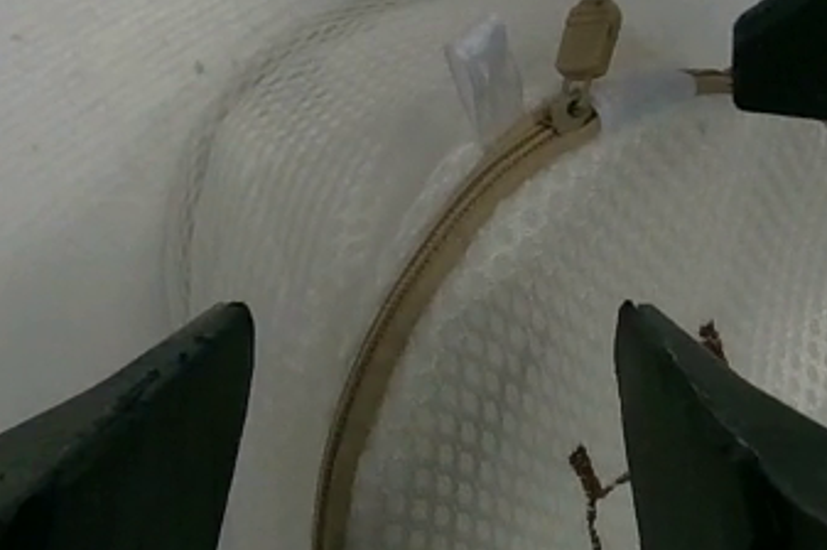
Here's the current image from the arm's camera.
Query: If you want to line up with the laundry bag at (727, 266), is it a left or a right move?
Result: right
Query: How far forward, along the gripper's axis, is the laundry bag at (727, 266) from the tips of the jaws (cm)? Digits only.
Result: 3.0
